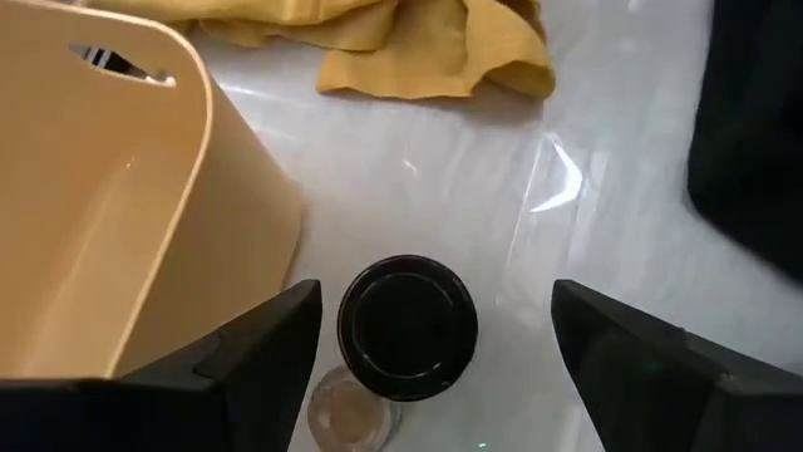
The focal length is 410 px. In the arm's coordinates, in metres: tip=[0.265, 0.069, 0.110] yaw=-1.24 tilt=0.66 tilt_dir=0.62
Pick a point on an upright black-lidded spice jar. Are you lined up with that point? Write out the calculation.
Upright black-lidded spice jar: at (408, 329)
Going straight down, the gripper lands at: (448, 306)
Gap right in the picture ≈ -0.012 m
Gap up in the picture ≈ -0.007 m
Picture right, in the arm's axes = (cos(yaw), sin(yaw)) = (cos(-1.24), sin(-1.24)) = (0.325, -0.946)
Picture up, in the arm's axes = (-sin(yaw), cos(yaw)) = (0.946, 0.325)
Move = gap right × picture right + gap up × picture up = -0.012 × (0.325, -0.946) + (-0.007) × (0.946, 0.325) = (-0.011, 0.009) m
Goal = tip + move = (0.265, 0.069) + (-0.011, 0.009) = (0.254, 0.078) m
Length of the move = √((-0.011)² + 0.009²) = 0.014 m
Lined up (within 0.02 m)? 0.014 < 0.02, so yes
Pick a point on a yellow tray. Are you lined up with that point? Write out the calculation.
Yellow tray: at (102, 215)
Going straight down, the gripper lands at: (448, 306)
Gap right in the picture ≈ -0.243 m
Gap up in the picture ≈ 0.074 m
Picture right, in the arm's axes = (cos(yaw), sin(yaw)) = (cos(-1.24), sin(-1.24)) = (0.325, -0.946)
Picture up, in the arm's axes = (-sin(yaw), cos(yaw)) = (0.946, 0.325)
Move = gap right × picture right + gap up × picture up = -0.243 × (0.325, -0.946) + 0.074 × (0.946, 0.325) = (-0.009, 0.254) m
Goal = tip + move = (0.265, 0.069) + (-0.009, 0.254) = (0.256, 0.323) m
Length of the move = √((-0.009)² + 0.254²) = 0.254 m
Lined up (within 0.02 m)? 0.254 ≥ 0.02, so no
